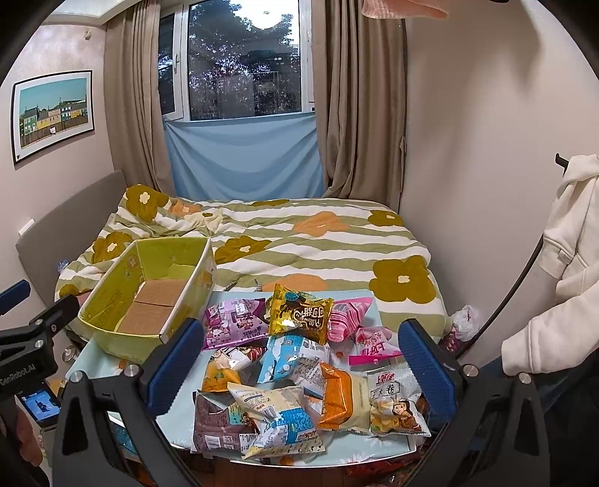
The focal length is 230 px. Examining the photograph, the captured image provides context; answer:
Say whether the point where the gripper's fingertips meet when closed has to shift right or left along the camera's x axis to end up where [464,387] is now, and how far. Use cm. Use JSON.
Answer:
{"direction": "right", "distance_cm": 6.0}

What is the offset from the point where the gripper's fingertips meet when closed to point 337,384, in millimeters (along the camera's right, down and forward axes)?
(53, 144, 155)

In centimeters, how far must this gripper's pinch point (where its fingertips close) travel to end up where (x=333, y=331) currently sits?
25.9

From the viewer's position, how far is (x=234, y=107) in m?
1.363

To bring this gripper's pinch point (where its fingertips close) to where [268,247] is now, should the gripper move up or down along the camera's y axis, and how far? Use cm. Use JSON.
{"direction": "up", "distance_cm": 6.7}

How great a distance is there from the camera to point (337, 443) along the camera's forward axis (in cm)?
24.4

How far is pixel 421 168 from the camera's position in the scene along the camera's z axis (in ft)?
3.806

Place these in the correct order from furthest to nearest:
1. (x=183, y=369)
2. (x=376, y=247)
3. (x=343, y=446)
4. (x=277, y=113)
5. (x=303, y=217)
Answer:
1. (x=277, y=113)
2. (x=303, y=217)
3. (x=376, y=247)
4. (x=343, y=446)
5. (x=183, y=369)

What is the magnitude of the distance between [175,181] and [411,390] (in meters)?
1.860

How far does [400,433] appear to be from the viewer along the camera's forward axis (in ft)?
0.700

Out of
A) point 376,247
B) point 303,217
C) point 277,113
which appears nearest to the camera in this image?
point 376,247

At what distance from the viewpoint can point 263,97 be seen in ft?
4.407

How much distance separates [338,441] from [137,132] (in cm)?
187.5

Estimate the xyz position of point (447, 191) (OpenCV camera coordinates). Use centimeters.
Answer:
(72.9, -31.2, 93.0)

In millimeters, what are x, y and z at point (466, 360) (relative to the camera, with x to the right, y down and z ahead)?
(724, 456, 727)

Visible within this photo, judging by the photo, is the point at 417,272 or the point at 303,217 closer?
the point at 417,272

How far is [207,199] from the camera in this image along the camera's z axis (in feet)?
5.302

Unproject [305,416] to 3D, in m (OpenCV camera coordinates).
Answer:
(0.007, 0.185, 0.217)

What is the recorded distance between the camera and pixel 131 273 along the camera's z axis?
499 millimetres

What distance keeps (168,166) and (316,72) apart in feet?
3.977

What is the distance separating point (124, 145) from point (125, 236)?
823 mm

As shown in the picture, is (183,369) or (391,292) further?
(391,292)

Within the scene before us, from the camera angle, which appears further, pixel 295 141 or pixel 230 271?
pixel 295 141

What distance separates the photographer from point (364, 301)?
0.404 metres

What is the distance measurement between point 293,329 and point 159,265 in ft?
1.417

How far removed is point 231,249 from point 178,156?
3.443 feet

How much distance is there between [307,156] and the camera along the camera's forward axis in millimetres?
1488
